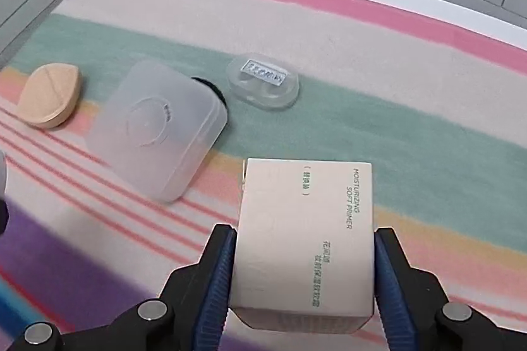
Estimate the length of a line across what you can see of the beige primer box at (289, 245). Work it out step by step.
True size: about 4.0 cm
Edges: (236, 244), (373, 249)
Size in pixels = sqrt((373 - 236)^2 + (249 - 244)^2) = 137 px
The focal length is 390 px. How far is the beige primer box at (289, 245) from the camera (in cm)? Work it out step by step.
Distance = focal length * true size / size in pixels = 390 * 4.0 / 137 = 11.4 cm
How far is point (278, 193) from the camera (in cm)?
11.8
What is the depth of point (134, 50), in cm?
33.2
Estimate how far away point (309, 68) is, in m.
0.314
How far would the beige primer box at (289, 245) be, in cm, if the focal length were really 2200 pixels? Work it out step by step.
Distance = focal length * true size / size in pixels = 2200 * 4.0 / 137 = 64.2 cm
